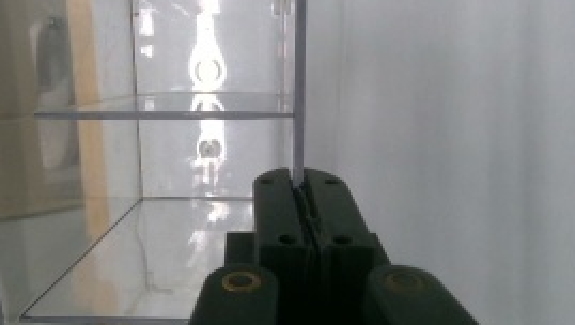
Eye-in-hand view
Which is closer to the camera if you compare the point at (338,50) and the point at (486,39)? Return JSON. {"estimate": "point at (486,39)"}
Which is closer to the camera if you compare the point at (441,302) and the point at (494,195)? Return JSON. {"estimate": "point at (441,302)"}
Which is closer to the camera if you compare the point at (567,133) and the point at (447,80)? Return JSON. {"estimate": "point at (567,133)"}
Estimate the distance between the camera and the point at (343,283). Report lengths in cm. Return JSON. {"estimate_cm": 8.1}
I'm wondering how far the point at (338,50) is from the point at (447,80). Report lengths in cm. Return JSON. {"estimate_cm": 4.9}
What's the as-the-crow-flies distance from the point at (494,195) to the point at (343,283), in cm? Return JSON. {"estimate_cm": 10.1}
